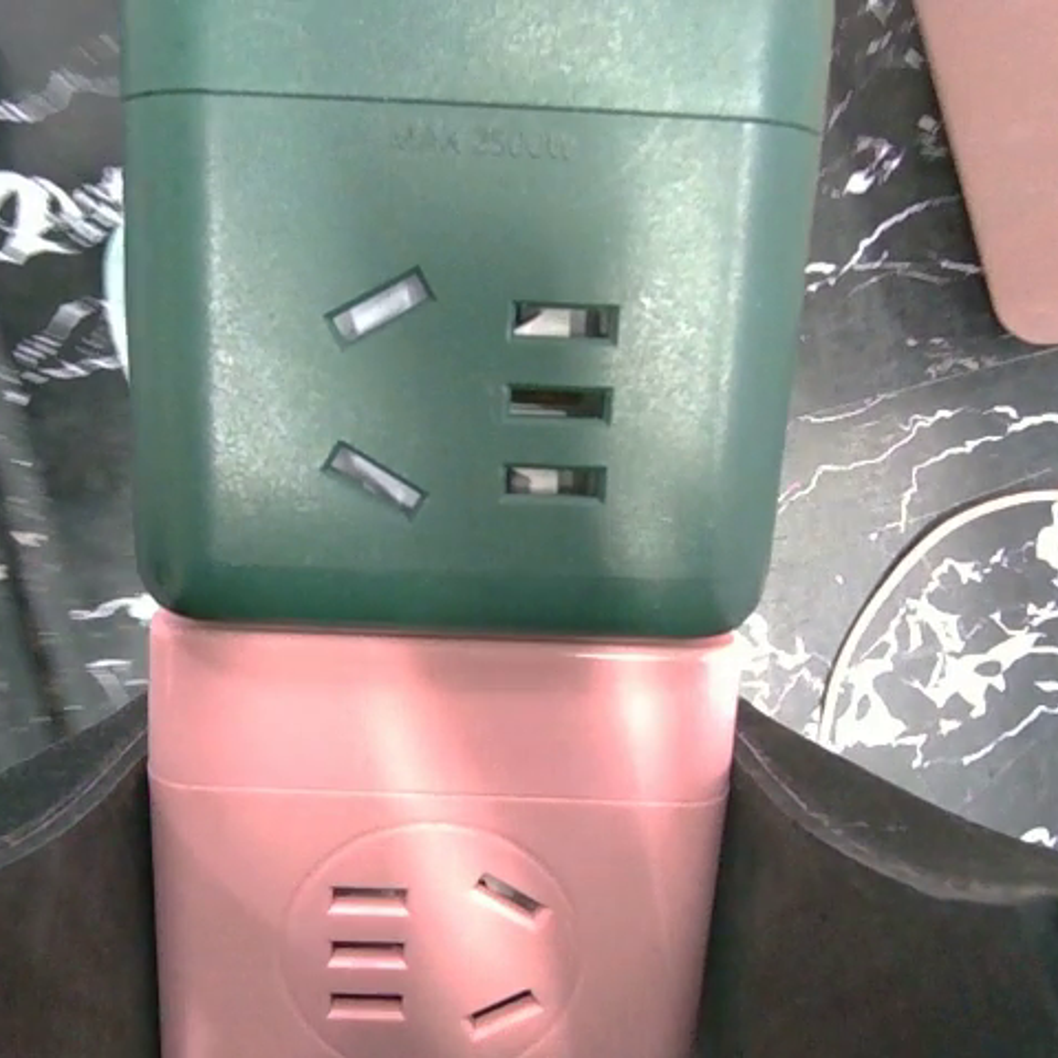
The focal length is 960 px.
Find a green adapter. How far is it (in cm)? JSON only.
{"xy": [474, 192], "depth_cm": 7.9}
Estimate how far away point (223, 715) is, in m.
0.089
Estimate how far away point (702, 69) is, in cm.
7.7
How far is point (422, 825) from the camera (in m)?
0.090
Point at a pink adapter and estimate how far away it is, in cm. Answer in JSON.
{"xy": [441, 799], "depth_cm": 9.0}
